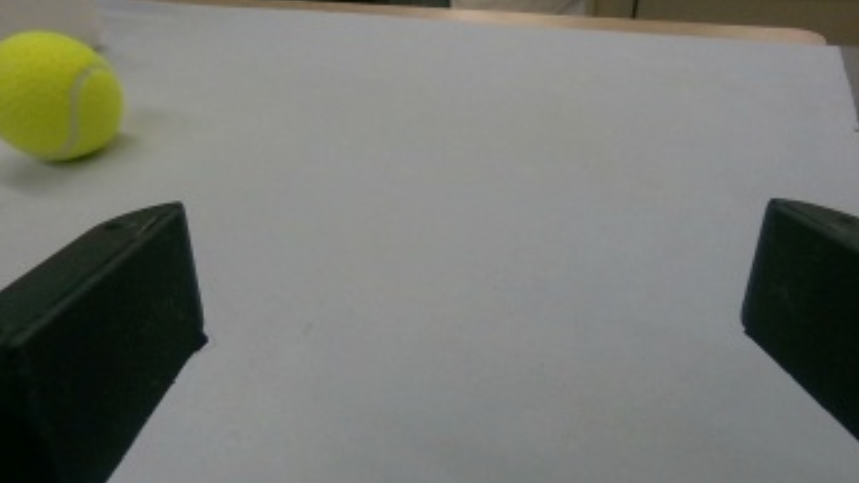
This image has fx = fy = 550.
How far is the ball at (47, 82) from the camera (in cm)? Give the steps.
True span: about 6.3 cm
Edge pixels: (47, 34), (47, 158)
Span in pixels = 158 - 34 = 124 px
Distance = focal length * true span / span in pixels = 550 * 6.3 / 124 = 27.9 cm
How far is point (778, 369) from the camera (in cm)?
15.9
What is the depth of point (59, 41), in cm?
28.4
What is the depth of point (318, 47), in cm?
43.1
